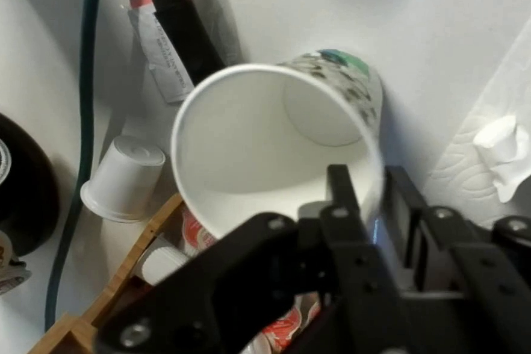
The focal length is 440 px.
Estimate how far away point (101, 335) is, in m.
0.08
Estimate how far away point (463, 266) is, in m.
0.10
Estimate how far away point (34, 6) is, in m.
0.30
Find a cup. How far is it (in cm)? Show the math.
Pixel: (116, 191)
Edges: (108, 218), (135, 138)
Apparent span = √((135 - 108)² + (218 - 138)²) = 84 px
True span ≈ 5.8 cm
Depth = focal length × true span / apparent span = 440 × 5.8 / 84 = 30.4 cm
